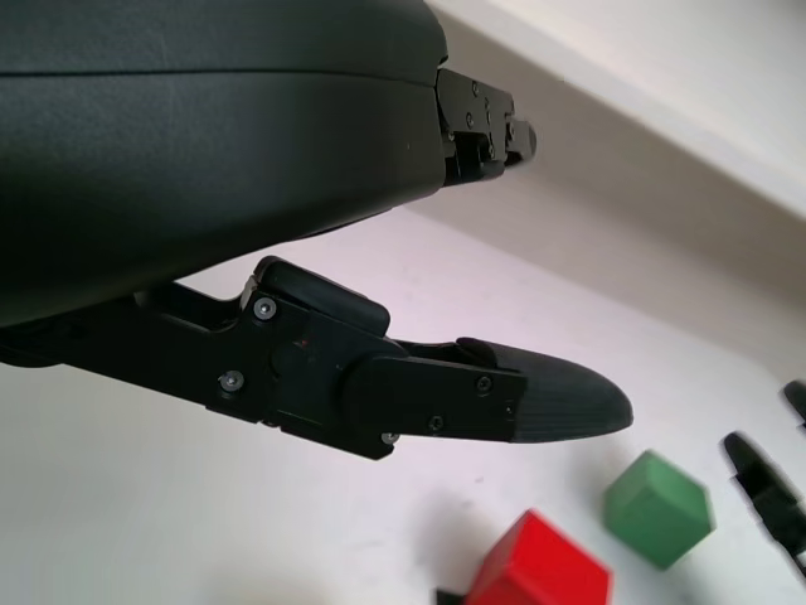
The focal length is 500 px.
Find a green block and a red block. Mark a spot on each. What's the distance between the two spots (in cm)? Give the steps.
Green block: pixel (656, 507), depth: about 32.2 cm
Red block: pixel (535, 566), depth: about 21.7 cm
Difference in the image plane: about 11.0 cm
Depth difference = 32.2 - 21.7 = 10.5 cm
Total distance = sqrt(difference in the image plane^2 + depth difference^2) = sqrt(11.0^2 + 10.5^2) = 15.2 cm
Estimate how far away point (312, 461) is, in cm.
26.8
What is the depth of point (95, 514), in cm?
20.3
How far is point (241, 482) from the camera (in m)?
0.241
